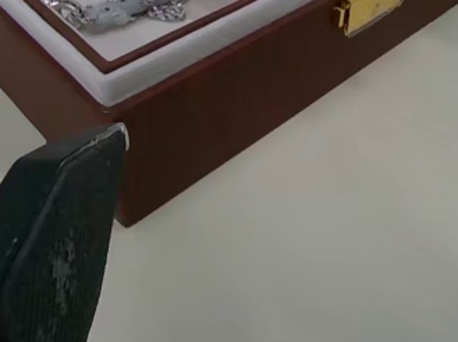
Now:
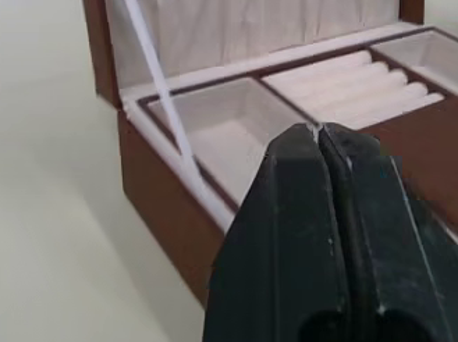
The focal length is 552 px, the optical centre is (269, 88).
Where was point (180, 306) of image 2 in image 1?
out of view
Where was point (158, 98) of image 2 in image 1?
out of view
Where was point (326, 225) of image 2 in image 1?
on the gripper
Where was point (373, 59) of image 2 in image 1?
out of view
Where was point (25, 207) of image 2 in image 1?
out of view
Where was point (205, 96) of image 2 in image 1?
out of view
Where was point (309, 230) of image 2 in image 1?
on the gripper
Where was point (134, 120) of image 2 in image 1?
out of view
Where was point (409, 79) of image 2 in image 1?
out of view
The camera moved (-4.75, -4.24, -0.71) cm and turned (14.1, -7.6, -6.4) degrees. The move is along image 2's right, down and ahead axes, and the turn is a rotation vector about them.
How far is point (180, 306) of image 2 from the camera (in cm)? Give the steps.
In image 1: out of view, so can't triangulate
Estimated depth: about 22.8 cm
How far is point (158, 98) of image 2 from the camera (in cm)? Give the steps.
In image 1: out of view, so can't triangulate
Estimated depth: about 26.9 cm
